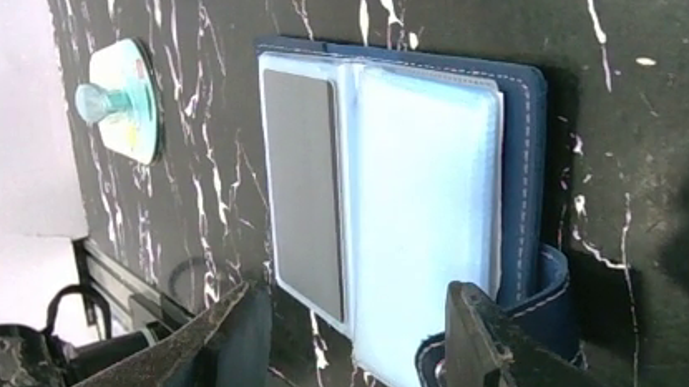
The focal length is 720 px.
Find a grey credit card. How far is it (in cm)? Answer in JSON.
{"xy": [298, 113], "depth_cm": 25.5}
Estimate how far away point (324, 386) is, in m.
0.303
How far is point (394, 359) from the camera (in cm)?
22.2
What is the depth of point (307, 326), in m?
0.307
